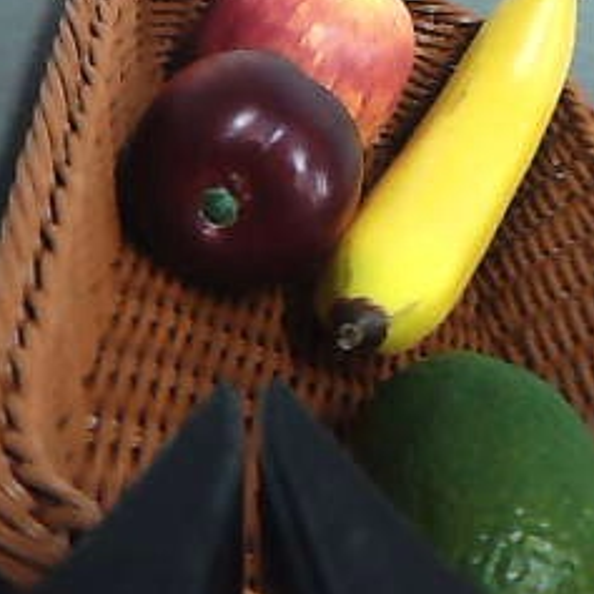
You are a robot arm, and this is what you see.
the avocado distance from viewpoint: 23.4cm
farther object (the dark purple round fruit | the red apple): The red apple
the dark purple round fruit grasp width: 6.2cm
